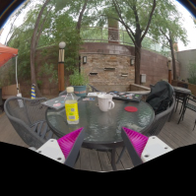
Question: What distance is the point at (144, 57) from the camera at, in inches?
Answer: Maybe 136.4 inches.

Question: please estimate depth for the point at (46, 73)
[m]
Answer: It's 3.335 metres away.

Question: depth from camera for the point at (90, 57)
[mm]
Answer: The point at (90, 57) sits about 3538 millimetres away.

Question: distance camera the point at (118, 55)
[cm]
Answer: Roughly 358.3 centimetres from the viewpoint.

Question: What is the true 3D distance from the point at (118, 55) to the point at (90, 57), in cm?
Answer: Somewhere around 133.0 centimetres.

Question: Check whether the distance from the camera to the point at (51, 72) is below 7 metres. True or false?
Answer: true

